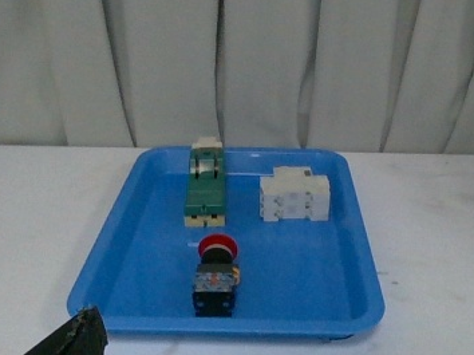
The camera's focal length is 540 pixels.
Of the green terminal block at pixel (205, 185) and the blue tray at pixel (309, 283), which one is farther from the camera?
green terminal block
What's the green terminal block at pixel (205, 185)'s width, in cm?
4.4
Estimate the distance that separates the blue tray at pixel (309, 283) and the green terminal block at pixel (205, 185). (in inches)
7.2
